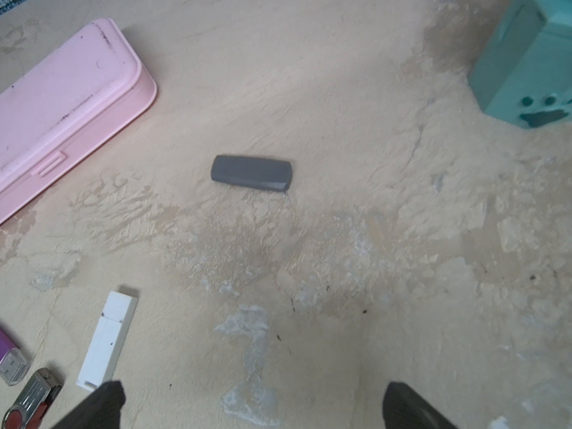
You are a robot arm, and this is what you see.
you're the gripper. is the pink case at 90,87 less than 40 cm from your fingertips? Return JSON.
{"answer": true}
